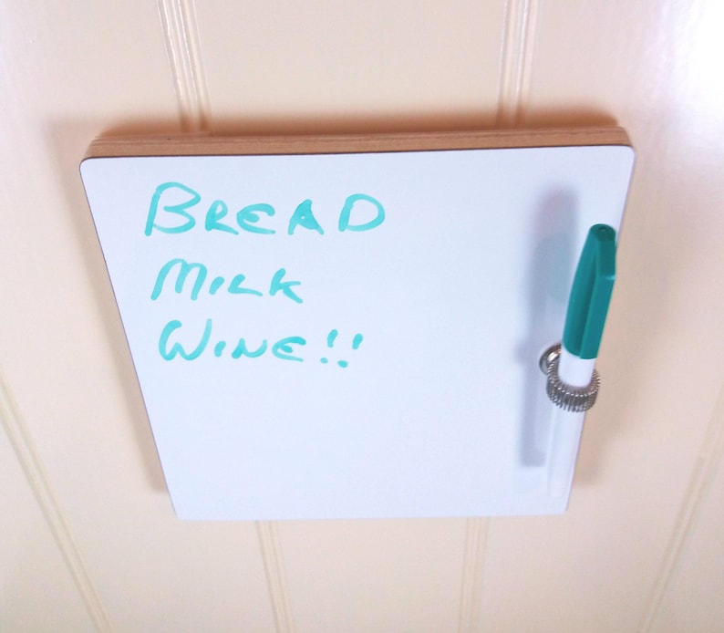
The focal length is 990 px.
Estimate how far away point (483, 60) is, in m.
0.40
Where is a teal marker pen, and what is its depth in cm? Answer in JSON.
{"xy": [581, 352], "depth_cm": 40.5}
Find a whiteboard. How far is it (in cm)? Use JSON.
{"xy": [350, 316], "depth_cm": 42.8}
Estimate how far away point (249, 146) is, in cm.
39.5
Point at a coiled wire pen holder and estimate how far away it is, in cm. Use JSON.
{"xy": [563, 389], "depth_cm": 41.9}
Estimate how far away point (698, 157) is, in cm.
41.4
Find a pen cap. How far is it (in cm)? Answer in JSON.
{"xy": [591, 293], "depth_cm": 39.5}
